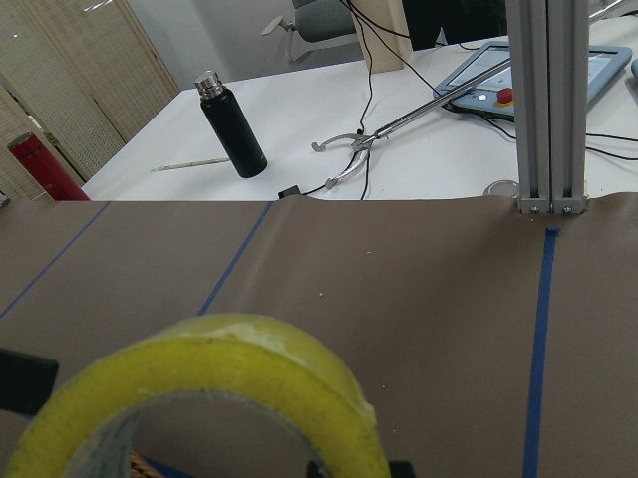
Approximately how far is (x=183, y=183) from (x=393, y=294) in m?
0.727

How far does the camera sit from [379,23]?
1108 millimetres

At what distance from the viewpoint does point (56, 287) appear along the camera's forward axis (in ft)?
2.521

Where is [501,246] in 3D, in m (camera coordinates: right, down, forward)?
(0.202, 0.010, 0.508)

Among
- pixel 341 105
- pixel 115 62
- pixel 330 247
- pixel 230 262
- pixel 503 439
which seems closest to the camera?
pixel 503 439

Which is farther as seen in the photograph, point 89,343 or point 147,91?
point 147,91

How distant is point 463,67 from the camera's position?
1010mm

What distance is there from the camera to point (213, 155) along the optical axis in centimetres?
114.3

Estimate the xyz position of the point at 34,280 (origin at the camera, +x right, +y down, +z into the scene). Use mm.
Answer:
(-503, 76, 810)

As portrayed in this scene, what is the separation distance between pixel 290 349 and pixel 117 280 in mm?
658

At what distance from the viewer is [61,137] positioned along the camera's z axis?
1.816 metres

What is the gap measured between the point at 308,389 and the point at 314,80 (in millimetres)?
1236

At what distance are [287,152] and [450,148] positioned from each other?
0.364m

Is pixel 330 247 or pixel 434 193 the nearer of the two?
pixel 330 247

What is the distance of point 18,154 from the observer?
1.013m

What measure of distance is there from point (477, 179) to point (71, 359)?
663 mm

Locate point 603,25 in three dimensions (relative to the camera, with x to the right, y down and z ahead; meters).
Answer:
(0.599, -0.447, 0.963)

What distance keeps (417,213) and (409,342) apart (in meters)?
0.191

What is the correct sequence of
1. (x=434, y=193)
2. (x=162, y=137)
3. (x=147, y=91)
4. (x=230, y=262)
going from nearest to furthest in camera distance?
(x=230, y=262) → (x=434, y=193) → (x=162, y=137) → (x=147, y=91)

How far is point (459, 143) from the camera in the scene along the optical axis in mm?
840

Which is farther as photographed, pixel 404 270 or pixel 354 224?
pixel 354 224

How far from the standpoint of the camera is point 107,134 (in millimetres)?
2016

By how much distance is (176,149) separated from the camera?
4.083ft
